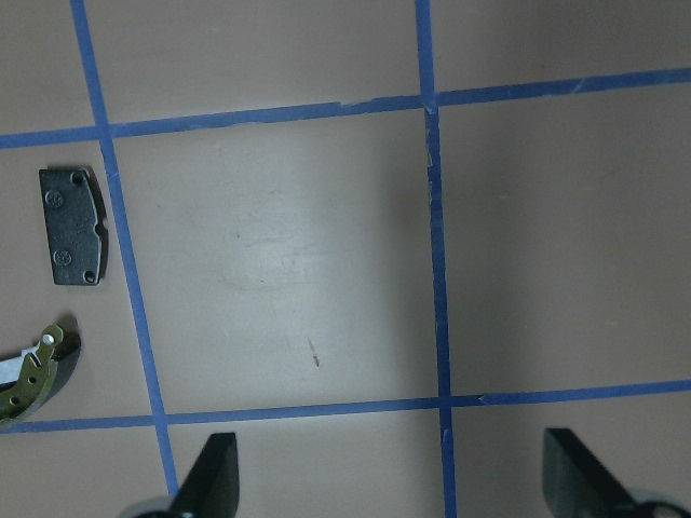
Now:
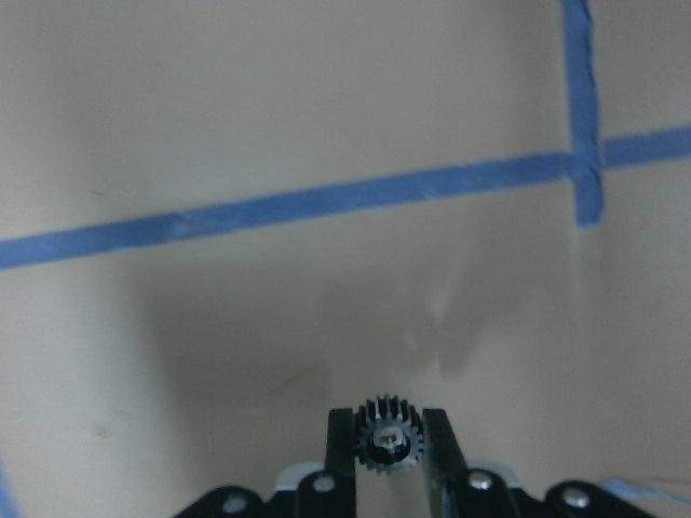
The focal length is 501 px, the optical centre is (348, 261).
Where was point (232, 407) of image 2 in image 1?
[578, 187]
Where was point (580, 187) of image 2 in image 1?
out of view
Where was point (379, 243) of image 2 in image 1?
[672, 102]
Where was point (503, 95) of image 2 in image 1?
out of view
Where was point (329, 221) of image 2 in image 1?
[650, 89]
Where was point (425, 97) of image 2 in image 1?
out of view
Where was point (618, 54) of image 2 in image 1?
out of view
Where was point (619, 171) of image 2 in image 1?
out of view
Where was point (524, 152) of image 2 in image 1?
out of view
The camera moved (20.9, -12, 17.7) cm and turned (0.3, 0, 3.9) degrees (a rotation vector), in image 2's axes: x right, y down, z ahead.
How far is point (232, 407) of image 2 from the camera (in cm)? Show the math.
In image 1: (578, 187)
Lens distortion: small
Corrected for the turn = (578, 187) rotated by (-0.3, 0, -3.9) degrees = (572, 174)
Parallax in x = 572 - 232 = 340 px
Pixels from centre = 572 - 348 = 224 px
Depth = (focal length * move right - pixels from centre * move ahead) / parallax = (501 * 20.9 - 224 * 17.7) / 340 = (10470.9 - 3964.8) / 340 = 6506.1 / 340 = 19.1 cm
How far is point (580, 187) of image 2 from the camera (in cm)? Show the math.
In image 1: out of view, so can't triangulate
Estimated depth ≈ 16.7 cm
